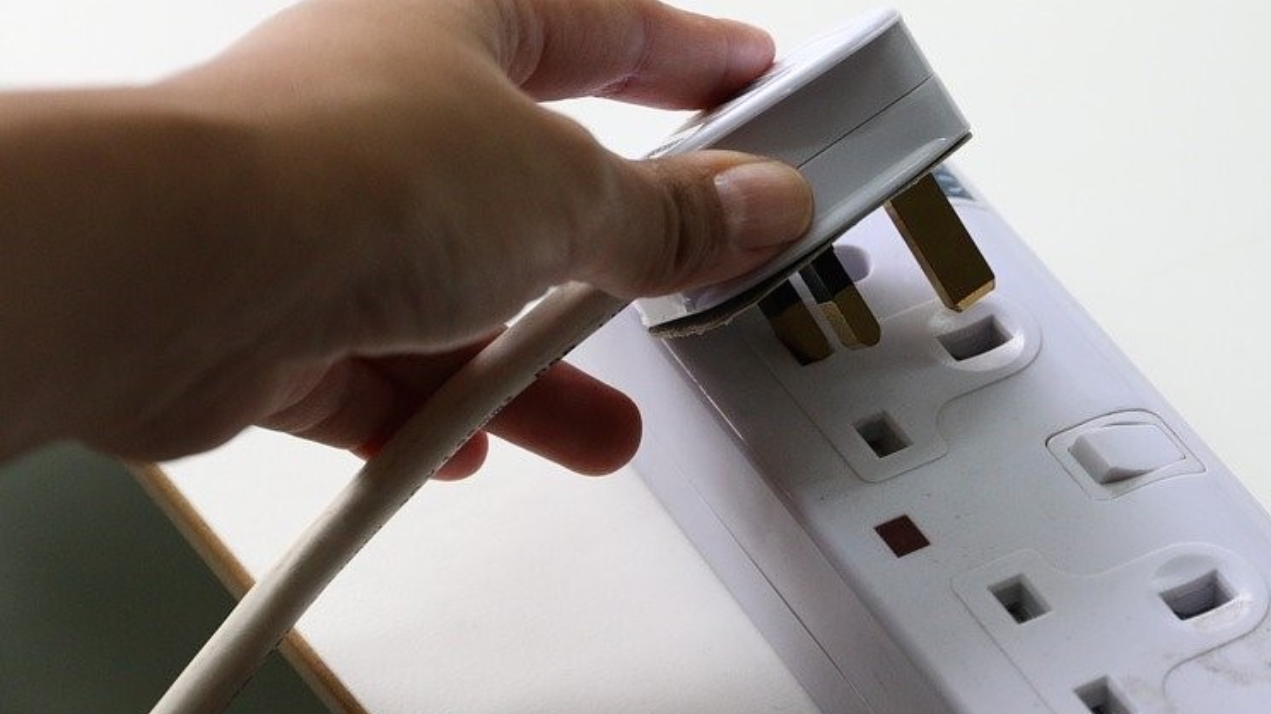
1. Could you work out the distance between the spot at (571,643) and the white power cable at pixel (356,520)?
Roughly 59 mm
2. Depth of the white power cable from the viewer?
Roughly 478 mm
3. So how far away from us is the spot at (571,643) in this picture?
Roughly 524 mm
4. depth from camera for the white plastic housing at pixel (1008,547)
Roughly 505 mm
